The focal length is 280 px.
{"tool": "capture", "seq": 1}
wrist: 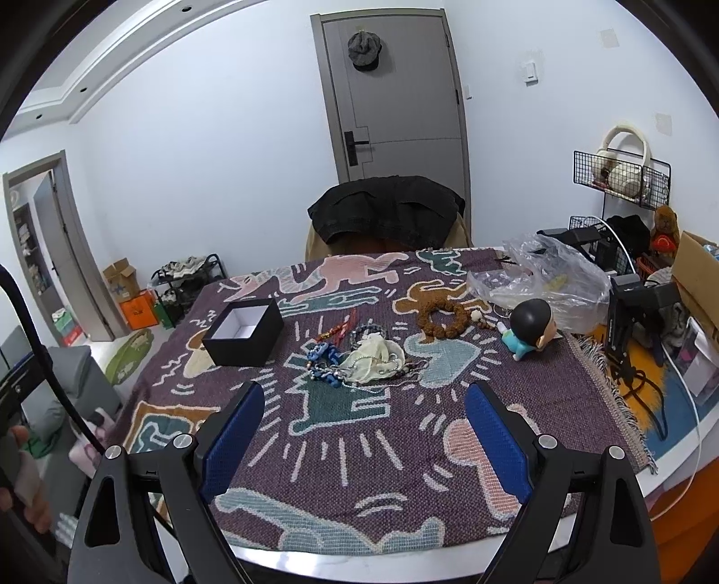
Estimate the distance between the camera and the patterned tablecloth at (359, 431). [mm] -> I'd estimate 301 mm.
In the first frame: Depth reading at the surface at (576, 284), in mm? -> Approximately 333 mm.
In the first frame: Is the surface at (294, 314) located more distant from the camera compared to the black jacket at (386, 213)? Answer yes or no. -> no
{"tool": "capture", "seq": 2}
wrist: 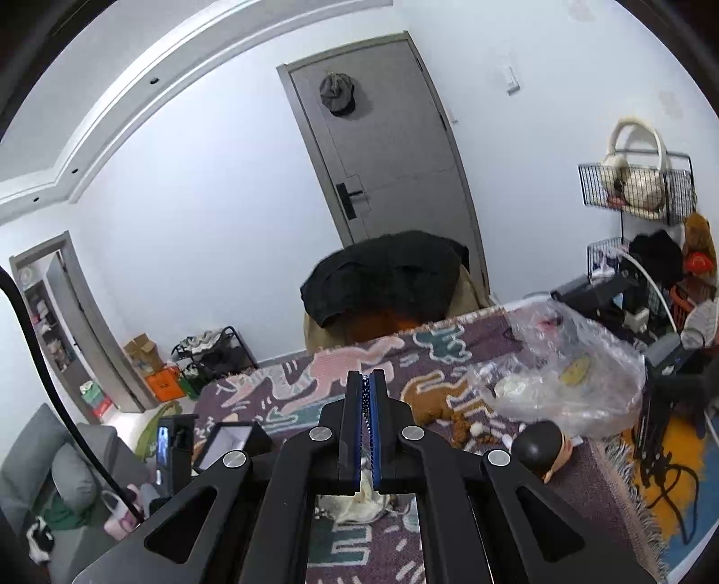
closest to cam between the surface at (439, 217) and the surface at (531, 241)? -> The surface at (531, 241) is nearer the lens.
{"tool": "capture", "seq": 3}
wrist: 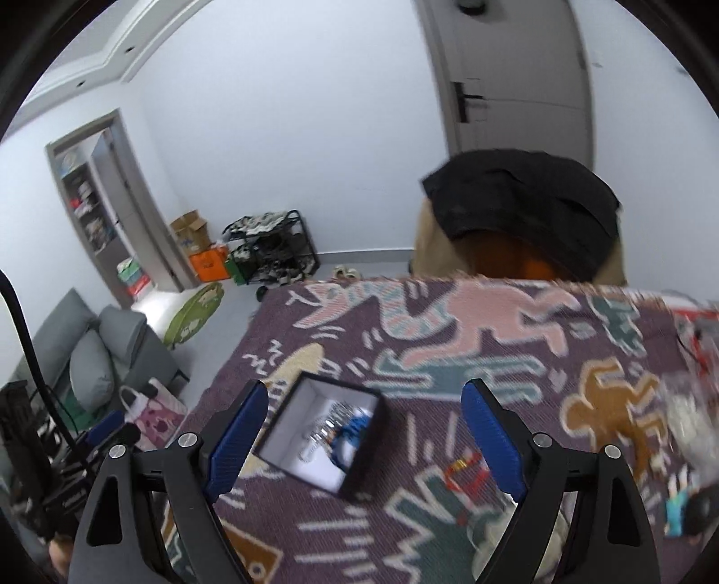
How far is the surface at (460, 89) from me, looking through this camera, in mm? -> It's roughly 1018 mm from the lens.
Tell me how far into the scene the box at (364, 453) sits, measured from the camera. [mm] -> Estimated at 244 mm.
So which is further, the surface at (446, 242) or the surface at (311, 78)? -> The surface at (311, 78) sits farther back.
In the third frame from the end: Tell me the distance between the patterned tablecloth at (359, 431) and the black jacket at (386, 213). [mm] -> About 697 mm.
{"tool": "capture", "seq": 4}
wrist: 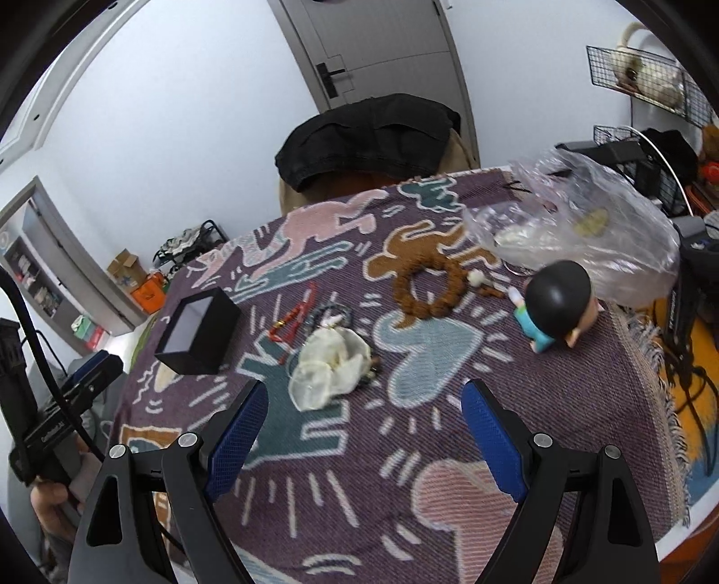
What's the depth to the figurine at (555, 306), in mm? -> That's 170 mm.
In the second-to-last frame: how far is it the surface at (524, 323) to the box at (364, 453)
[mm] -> Approximately 283 mm.
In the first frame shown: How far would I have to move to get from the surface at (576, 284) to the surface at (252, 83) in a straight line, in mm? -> Approximately 2005 mm.
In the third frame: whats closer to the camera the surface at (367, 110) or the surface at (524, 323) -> It looks like the surface at (524, 323) is nearer.
